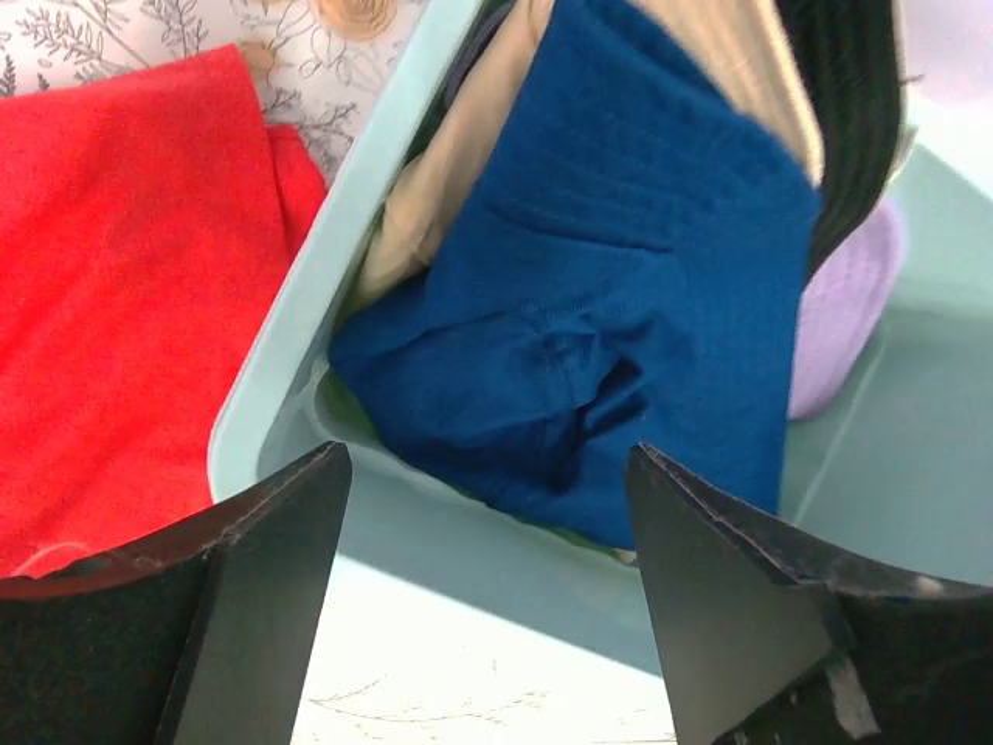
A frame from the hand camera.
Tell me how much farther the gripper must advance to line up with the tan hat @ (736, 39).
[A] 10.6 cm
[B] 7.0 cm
B
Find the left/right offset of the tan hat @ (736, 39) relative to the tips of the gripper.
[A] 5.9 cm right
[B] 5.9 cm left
A
